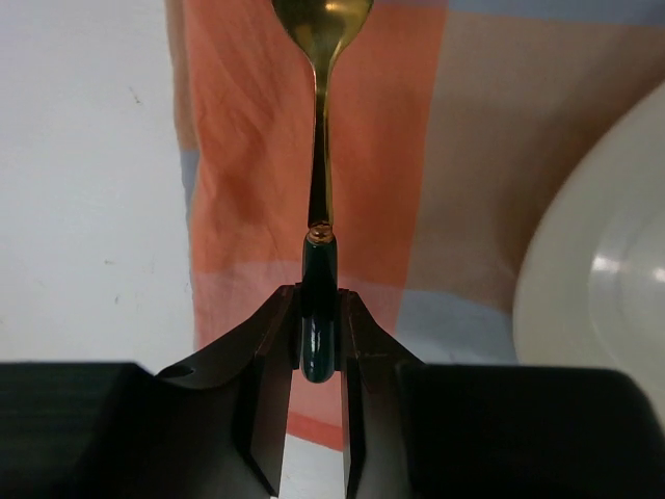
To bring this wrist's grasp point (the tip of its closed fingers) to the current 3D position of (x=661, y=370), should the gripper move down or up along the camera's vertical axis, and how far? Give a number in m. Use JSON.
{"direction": "down", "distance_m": 0.032}

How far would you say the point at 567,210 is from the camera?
139 millimetres

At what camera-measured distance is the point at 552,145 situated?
13.6 cm

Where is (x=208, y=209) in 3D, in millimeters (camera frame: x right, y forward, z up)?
(-54, 176, 19)

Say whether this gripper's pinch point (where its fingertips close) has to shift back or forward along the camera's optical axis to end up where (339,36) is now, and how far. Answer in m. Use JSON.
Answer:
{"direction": "back", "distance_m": 0.030}

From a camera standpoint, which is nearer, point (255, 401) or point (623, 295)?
point (255, 401)

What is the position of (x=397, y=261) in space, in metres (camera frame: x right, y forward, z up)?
(0.028, 0.174, -0.003)

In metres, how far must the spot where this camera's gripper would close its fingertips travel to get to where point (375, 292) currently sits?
0.043

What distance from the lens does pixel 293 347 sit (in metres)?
0.136

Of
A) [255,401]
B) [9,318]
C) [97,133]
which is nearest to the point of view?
[255,401]

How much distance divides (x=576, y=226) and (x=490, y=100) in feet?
0.180

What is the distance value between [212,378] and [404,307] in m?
0.127

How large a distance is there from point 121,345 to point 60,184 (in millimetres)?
108

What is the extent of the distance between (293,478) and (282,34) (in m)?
0.276

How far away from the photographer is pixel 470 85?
13.4cm

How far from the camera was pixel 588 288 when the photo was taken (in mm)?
157

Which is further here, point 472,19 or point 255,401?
point 472,19

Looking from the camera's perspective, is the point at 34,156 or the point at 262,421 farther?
the point at 34,156

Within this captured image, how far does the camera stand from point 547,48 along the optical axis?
123 mm

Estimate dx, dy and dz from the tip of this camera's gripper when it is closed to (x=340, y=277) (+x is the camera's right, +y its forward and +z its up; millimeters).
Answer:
(10, 35, 6)

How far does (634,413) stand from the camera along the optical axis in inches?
1.25

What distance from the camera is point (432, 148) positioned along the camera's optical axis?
0.481ft

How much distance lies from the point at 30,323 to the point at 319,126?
26.1cm

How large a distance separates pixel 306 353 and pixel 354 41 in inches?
4.29

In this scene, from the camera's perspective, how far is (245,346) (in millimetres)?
92

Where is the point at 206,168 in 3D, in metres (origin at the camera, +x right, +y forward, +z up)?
(-0.053, 0.171, 0.035)

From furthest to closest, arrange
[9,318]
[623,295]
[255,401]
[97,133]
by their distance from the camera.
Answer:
[9,318], [97,133], [623,295], [255,401]
